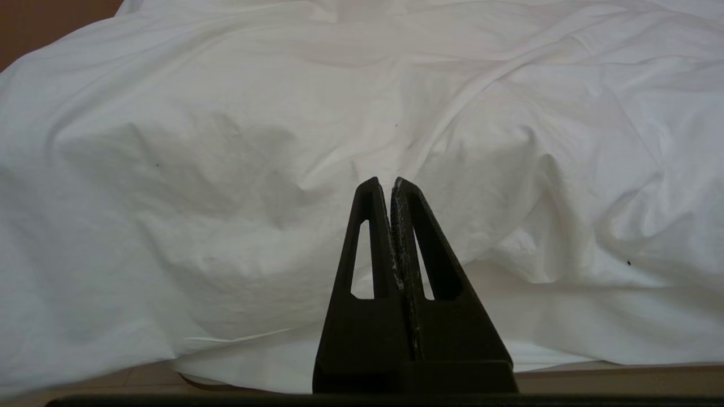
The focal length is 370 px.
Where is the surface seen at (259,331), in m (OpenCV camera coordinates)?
(-0.101, 0.121, 0.349)

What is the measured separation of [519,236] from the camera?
0.310 metres

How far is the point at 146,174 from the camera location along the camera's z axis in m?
0.319

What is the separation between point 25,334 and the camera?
1.056ft

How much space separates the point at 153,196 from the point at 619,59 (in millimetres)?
435

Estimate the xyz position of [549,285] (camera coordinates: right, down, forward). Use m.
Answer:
(0.180, 0.078, 0.352)

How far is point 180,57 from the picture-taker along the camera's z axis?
1.118 ft

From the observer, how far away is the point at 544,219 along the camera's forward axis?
0.989ft

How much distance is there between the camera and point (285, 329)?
0.348 m

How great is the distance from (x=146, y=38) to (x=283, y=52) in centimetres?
13.6

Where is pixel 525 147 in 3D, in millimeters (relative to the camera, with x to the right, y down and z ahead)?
(122, -44, 274)

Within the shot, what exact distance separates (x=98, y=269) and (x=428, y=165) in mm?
313

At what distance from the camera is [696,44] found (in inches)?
13.38

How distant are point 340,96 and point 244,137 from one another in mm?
94

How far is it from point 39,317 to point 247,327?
183 mm

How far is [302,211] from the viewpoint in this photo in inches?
12.22

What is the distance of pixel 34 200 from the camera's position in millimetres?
306

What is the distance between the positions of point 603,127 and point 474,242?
139 mm
